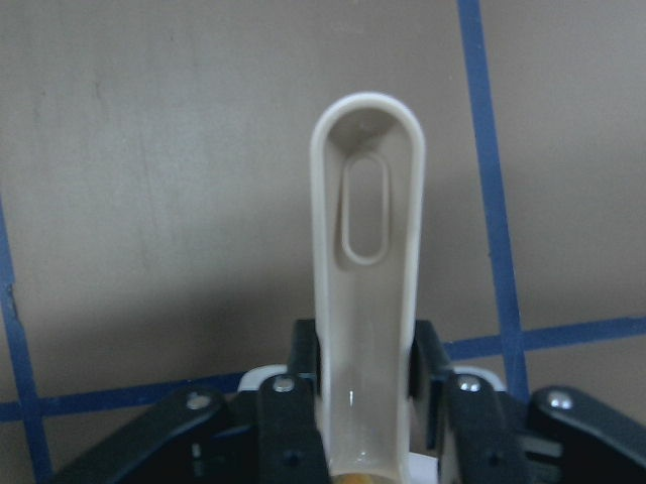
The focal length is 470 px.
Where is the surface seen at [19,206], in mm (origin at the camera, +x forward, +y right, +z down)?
(228, -151, -17)

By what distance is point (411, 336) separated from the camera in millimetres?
145

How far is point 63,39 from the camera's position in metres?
0.224

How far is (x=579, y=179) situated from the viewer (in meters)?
0.217

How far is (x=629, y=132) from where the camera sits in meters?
0.215

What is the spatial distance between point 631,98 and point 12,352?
321 millimetres

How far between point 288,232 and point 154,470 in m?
0.144

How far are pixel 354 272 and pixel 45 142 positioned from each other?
170mm

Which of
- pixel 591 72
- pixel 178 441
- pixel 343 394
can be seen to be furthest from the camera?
pixel 591 72

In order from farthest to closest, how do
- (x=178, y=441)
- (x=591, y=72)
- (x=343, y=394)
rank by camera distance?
(x=591, y=72) > (x=343, y=394) > (x=178, y=441)

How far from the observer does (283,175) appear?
0.221 meters

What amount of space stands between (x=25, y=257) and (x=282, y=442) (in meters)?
0.203

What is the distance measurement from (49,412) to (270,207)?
0.495 feet

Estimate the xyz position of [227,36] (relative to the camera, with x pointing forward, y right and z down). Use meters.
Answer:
(0.221, -0.047, -0.096)

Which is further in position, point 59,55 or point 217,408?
point 59,55

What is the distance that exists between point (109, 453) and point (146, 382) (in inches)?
6.09

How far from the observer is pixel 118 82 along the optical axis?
0.224 meters

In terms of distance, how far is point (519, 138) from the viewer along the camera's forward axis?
218mm

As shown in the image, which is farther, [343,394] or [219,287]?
[219,287]

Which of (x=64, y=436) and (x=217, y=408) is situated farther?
(x=64, y=436)

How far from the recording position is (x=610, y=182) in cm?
21.6

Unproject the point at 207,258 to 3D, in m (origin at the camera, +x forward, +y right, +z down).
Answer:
(0.224, -0.058, 0.009)

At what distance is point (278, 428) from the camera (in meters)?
0.090
